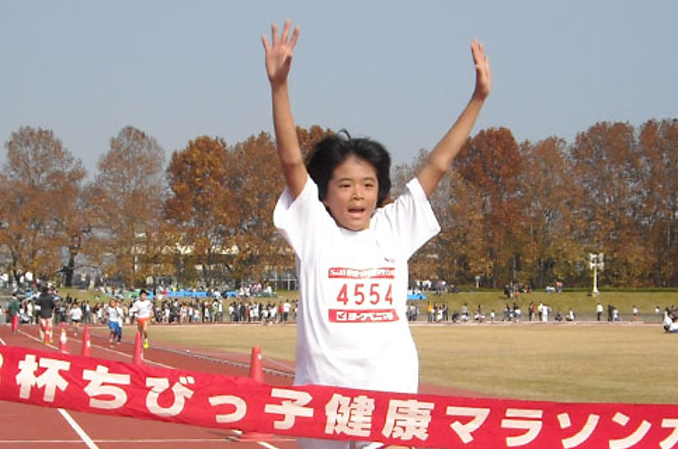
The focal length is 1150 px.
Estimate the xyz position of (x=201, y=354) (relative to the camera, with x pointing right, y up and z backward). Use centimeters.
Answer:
(-378, -356, -3142)

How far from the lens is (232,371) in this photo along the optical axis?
994 inches

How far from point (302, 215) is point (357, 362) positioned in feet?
2.31

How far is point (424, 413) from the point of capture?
3.72 metres

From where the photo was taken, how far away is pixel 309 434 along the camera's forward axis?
362 cm

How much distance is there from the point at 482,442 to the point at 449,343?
39.8m

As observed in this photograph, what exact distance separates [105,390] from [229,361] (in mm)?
25048

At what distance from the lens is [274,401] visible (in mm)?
3601

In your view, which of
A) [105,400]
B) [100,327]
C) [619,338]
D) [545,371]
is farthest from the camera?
[100,327]

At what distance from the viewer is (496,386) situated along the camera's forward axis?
66.5ft

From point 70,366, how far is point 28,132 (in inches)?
3133

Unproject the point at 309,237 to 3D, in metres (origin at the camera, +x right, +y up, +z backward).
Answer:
(-0.13, -0.06, -4.94)

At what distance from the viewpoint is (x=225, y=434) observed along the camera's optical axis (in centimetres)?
1402

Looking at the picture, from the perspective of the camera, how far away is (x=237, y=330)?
6302 cm

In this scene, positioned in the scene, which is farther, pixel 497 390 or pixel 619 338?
pixel 619 338

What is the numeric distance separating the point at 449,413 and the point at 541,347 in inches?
1406

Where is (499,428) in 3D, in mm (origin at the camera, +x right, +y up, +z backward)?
(514, -656, -3670)

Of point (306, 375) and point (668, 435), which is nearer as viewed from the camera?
point (668, 435)

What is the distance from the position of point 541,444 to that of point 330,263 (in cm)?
150

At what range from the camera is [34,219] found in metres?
79.4

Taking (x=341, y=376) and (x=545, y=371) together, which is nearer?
(x=341, y=376)

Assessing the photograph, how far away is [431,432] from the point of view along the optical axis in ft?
12.1

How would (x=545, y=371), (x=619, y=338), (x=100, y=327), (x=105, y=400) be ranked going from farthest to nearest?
(x=100, y=327) > (x=619, y=338) > (x=545, y=371) > (x=105, y=400)
